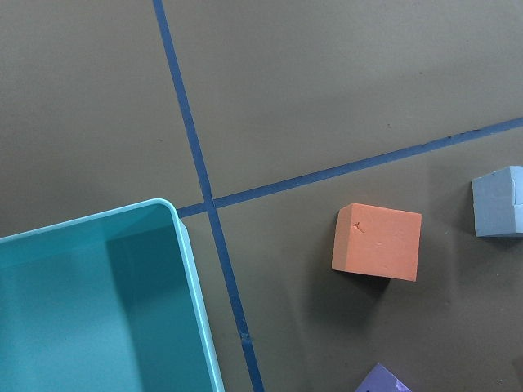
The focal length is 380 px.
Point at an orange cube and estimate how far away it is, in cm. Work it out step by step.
Position in the image: (377, 241)
Edges: (335, 235), (419, 247)
Span in the image = √((419 − 335)² + (247 − 235)²) = 85 px
Real span ≈ 7.6 cm
Depth = focal length × real span / span in the image = 380 × 7.6 / 85 = 34.0 cm
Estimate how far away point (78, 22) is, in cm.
41.2
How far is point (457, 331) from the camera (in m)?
0.383
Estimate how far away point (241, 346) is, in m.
0.372
